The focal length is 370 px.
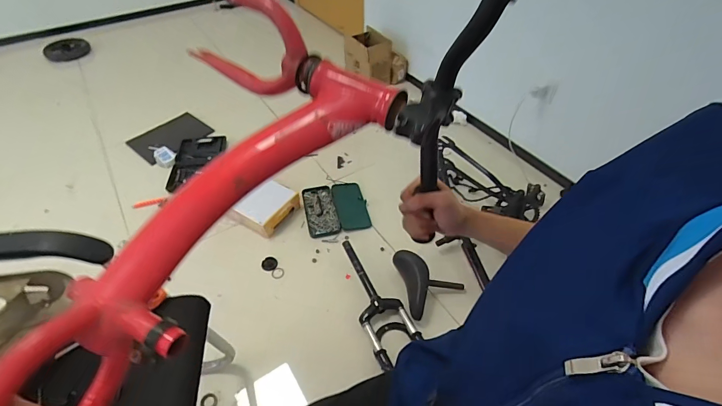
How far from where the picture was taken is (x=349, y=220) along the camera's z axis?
143.2cm

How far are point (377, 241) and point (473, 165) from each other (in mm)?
457

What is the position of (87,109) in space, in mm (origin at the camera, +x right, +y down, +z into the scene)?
(-1483, -506, 2003)

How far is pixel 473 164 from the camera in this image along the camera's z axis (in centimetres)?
138.0

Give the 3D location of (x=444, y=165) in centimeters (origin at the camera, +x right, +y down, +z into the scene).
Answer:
(35.1, -15.5, 154.6)

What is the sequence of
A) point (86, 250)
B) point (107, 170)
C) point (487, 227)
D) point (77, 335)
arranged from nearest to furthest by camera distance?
point (77, 335) → point (487, 227) → point (86, 250) → point (107, 170)

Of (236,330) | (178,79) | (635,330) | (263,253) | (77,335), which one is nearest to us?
(635,330)

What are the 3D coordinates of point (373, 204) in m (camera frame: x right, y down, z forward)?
(0.046, 0.007, 1.362)

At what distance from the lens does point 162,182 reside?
158.5 centimetres

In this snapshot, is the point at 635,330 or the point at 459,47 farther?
the point at 459,47

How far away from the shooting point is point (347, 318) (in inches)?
49.26

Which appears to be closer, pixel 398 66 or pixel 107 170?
pixel 107 170

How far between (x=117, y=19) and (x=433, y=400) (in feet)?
9.20

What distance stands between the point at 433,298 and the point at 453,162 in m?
0.60

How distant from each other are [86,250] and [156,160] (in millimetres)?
1212

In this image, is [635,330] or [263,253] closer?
[635,330]

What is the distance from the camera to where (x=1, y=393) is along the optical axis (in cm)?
28.3

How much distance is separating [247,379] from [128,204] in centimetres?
92.6

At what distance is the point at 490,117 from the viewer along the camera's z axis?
4.928 ft

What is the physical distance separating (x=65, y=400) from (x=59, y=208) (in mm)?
1226

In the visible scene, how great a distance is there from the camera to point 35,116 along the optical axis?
2104 millimetres

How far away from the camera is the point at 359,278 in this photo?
4.167ft

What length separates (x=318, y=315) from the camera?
1247 mm
